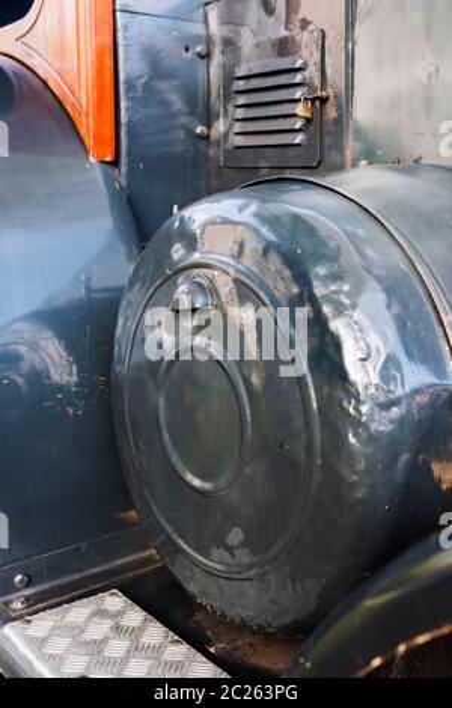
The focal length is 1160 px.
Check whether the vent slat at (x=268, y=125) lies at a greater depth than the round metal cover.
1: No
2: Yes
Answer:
2: Yes
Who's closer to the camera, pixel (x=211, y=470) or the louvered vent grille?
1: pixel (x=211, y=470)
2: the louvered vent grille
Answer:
1: pixel (x=211, y=470)
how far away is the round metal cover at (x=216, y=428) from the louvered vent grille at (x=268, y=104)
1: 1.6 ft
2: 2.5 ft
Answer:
2: 2.5 ft
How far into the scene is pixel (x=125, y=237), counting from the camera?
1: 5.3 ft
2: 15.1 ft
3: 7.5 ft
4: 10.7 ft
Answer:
3: 7.5 ft
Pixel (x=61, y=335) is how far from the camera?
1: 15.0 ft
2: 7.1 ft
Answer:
2: 7.1 ft
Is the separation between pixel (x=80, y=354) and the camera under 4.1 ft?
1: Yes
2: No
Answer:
2: No
